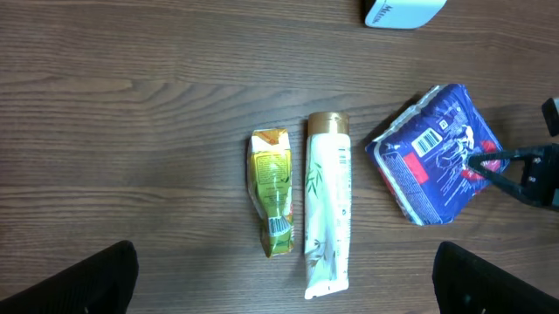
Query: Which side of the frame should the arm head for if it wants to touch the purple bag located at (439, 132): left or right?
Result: right
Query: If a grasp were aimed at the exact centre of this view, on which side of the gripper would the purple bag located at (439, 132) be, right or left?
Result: right
